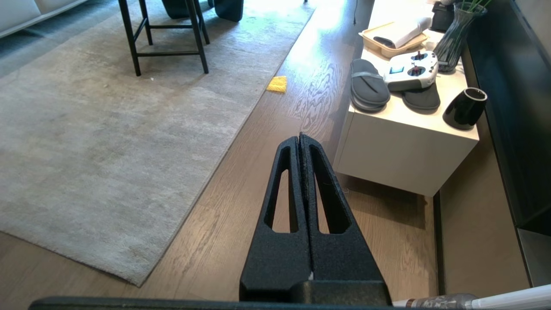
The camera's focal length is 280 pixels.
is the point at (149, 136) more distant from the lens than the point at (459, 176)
yes
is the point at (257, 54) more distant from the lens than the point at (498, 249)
yes
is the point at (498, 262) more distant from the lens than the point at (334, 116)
no
